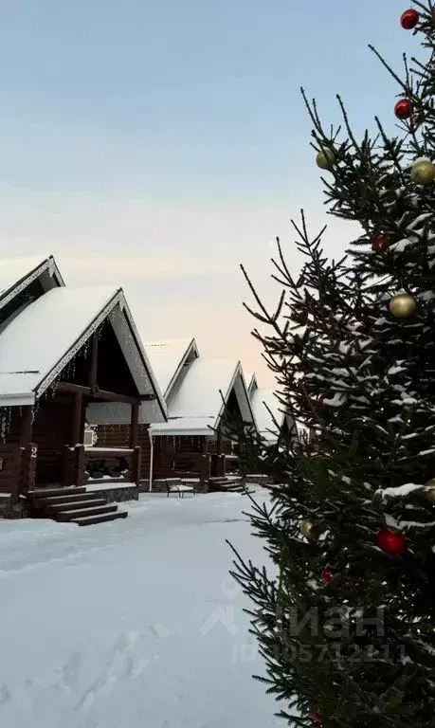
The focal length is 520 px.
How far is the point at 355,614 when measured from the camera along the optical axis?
1787 mm

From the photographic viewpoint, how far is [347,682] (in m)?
1.55

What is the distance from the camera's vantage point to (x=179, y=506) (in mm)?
16109

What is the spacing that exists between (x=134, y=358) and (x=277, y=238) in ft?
46.1

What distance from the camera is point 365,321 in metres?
2.19

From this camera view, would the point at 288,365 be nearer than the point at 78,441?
Yes

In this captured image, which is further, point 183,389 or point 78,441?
point 183,389

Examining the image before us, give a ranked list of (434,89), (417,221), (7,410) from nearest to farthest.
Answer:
(417,221)
(434,89)
(7,410)

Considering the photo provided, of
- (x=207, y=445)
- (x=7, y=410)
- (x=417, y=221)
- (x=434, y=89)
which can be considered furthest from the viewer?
(x=207, y=445)

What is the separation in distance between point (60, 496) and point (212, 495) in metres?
9.62

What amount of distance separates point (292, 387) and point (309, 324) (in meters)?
0.32

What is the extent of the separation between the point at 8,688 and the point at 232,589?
3178 millimetres

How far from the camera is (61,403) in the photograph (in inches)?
622

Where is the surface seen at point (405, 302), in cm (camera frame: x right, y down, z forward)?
(62, -20, 172)

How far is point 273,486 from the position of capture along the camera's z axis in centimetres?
225

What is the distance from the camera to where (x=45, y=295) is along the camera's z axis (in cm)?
1486

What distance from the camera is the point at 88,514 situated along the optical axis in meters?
12.1

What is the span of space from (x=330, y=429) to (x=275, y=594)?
1010 mm

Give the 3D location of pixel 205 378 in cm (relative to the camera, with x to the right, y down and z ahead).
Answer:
(-57, 68, 2408)

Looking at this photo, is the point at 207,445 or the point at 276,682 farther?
the point at 207,445

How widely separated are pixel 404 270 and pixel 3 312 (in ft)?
45.4

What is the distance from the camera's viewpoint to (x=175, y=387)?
77.8 ft

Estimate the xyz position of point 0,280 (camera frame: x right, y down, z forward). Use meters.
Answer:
(-5.45, -2.11, 13.05)
